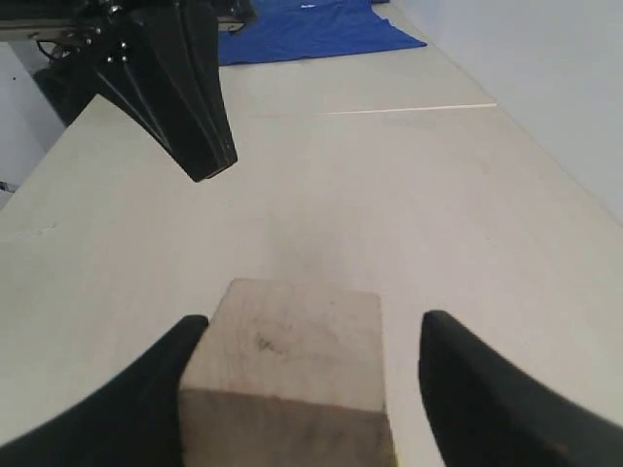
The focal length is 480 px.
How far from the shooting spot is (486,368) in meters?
0.09

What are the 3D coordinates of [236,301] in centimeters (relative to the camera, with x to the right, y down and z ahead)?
(-1.7, 2.0, 11.0)

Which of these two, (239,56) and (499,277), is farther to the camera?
(239,56)

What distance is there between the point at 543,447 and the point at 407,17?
1.29 metres

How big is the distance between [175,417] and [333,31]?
1135mm

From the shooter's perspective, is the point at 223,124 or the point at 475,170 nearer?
the point at 223,124

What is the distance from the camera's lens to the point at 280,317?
0.10 metres

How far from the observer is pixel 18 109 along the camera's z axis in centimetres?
108.9

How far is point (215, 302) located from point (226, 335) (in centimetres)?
34.4

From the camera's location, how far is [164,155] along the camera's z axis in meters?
0.67

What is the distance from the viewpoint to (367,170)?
61.9 centimetres

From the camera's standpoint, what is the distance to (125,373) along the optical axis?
8.9 cm

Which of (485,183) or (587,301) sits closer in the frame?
(587,301)

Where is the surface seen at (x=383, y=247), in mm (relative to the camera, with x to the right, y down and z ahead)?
(75, 34, 491)

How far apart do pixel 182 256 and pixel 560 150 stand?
0.48 metres

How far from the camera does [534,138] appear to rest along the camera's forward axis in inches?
26.52

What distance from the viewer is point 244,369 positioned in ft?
0.31

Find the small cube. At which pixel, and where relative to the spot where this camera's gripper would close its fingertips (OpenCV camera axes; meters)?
(293,351), offset (-0.005, -0.006, -0.022)

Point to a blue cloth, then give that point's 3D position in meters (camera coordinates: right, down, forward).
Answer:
(311, 29), at (0.005, -0.437, 1.137)
